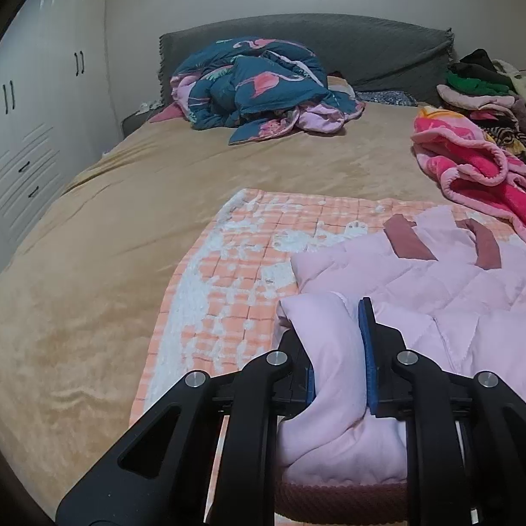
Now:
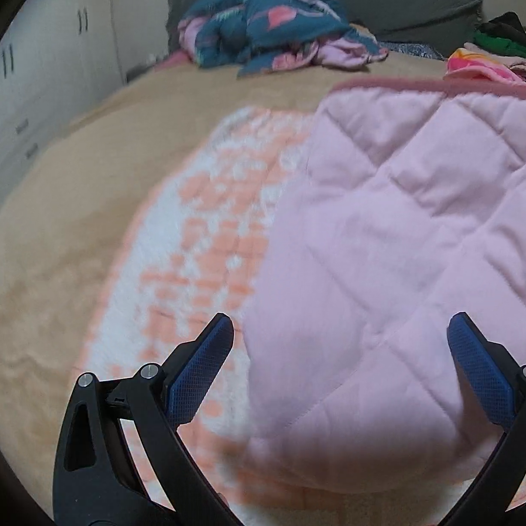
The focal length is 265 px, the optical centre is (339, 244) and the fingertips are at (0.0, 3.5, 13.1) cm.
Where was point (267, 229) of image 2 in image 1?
[269, 300]
